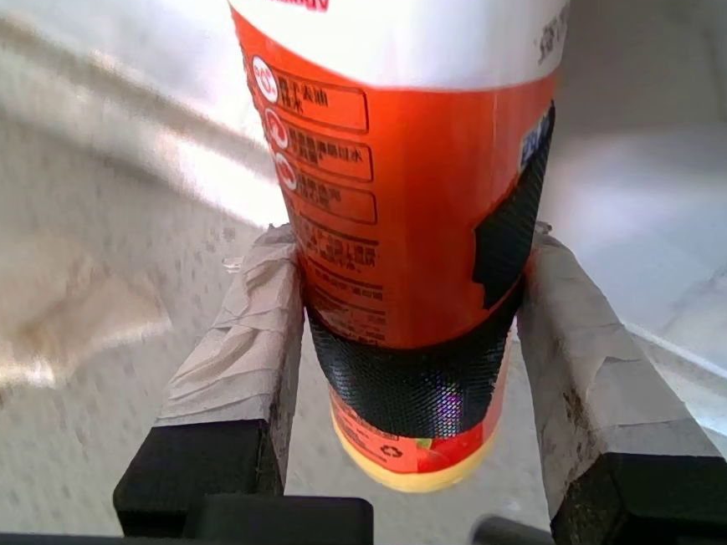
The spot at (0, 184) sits 8 inches from the camera.
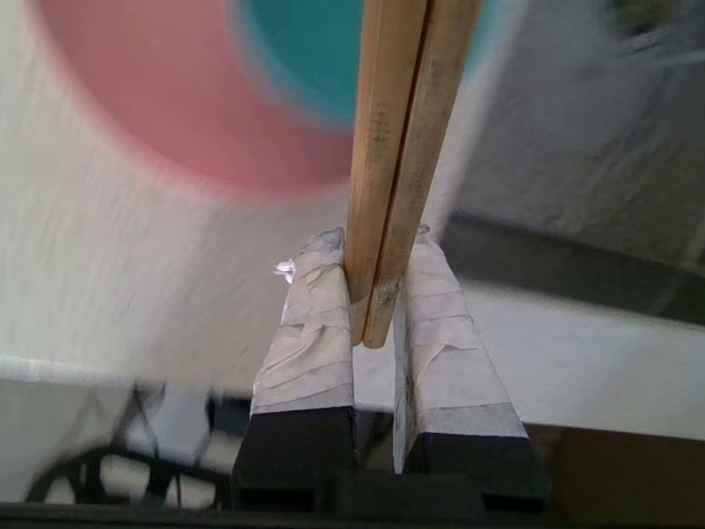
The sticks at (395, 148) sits 3 inches from the camera.
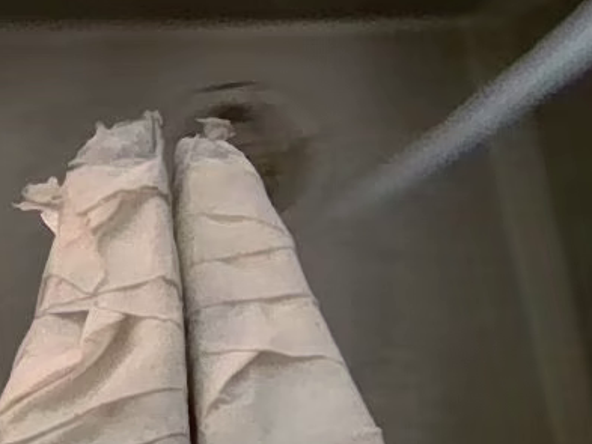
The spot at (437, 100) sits 33 inches from the camera.
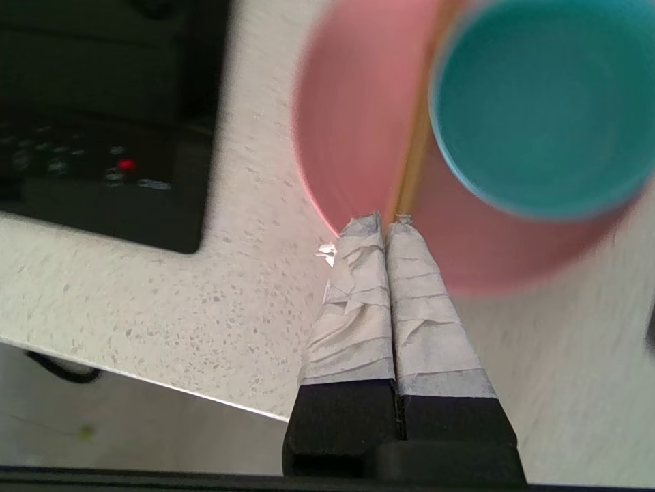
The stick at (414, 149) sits 10 inches from the camera.
